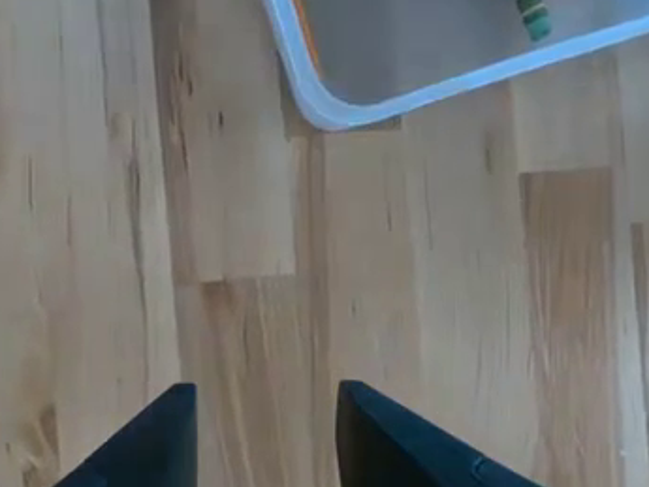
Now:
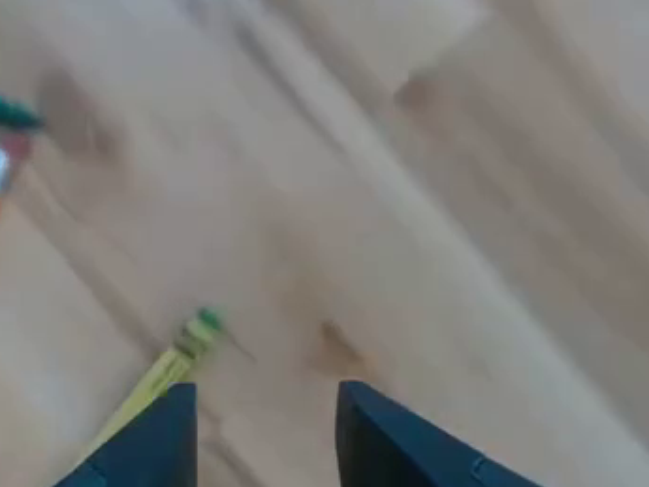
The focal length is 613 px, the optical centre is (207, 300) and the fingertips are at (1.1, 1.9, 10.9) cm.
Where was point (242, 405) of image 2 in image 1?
out of view
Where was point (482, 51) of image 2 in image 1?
[275, 296]
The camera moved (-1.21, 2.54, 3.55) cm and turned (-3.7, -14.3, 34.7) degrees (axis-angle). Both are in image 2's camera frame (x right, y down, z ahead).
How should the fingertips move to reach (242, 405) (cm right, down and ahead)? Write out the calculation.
Same point in image 1: out of view, so can't triangulate
Depth ≈ 18.4 cm
Right of the camera = (x − centre x) × depth ÷ focal length = (242 − 207) × 18.4 ÷ 613 = 1.1 cm
Down from the camera = (y − centre y) × depth ÷ focal length = (405 − 300) × 18.4 ÷ 613 = 3.2 cm
From the fingertips = (right, down, depth) − fingertips = (1.1, 3.2, 18.4) − (1.1, 1.9, 10.9) = (0.0, 1.3, 7.5) cm
Is that point where the fingertips would close? no
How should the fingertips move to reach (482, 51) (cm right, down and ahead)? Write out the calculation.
Same point in image 1: (275, 296)
Lens distortion: small
With the camera's turn undone = (275, 296) rotated by (3.7, 14.3, -34.7) degrees = (401, 170)
Parallax in y = 170 − 51 = 119 px
Pixels from centre = 170 − 300 = -130 px
Depth = (focal length × move down − pixels from centre × move ahead) ÷ parallax = (613 × 2.54 − (-130) × 3.55) ÷ 119 = (1557.02 − (-461.5)) ÷ 119 = 2018.52 ÷ 119 = 17.0 cm
Right of the camera = (x − centre x) × depth ÷ focal length = (482 − 207) × 17.0 ÷ 613 = 7.6 cm
Down from the camera = (y − centre y) × depth ÷ focal length = (51 − 300) × 17.0 ÷ 613 = -6.9 cm
From the fingertips = (right, down, depth) − fingertips = (7.6, -6.9, 17.0) − (1.1, 1.9, 10.9) = (6.5, -8.8, 6.1) cm
Is that point where the fingertips would close? no
